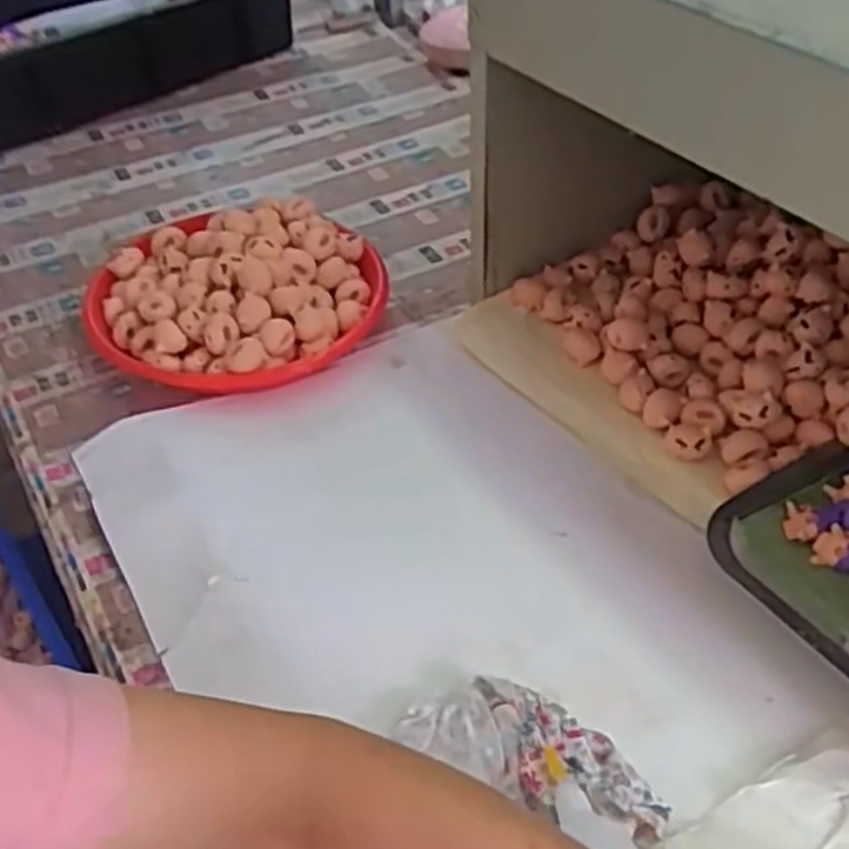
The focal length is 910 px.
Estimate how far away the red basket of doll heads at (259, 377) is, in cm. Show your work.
Endpoints: (88, 284), (370, 334)
Physical span ~ 23.7 cm
Span in pixels = sqrt((370 - 88)**2 + (334 - 284)**2) = 286 px
Depth = focal length * physical span / span in pixels = 910 * 23.7 / 286 = 75.4 cm
